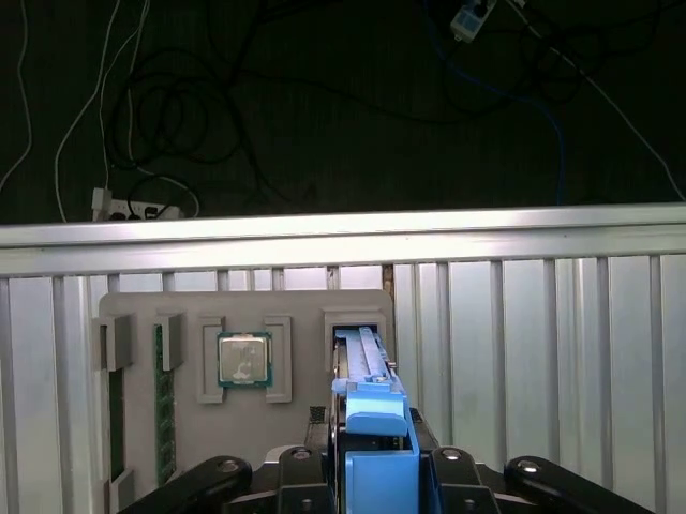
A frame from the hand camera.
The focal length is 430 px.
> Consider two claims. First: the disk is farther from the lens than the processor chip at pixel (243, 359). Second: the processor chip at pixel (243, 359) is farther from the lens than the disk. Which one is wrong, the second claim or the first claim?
the first claim
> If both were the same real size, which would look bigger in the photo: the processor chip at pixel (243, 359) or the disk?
the disk
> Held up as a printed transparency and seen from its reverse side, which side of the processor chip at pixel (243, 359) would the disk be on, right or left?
left
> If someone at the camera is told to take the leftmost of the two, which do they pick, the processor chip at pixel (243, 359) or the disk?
the processor chip
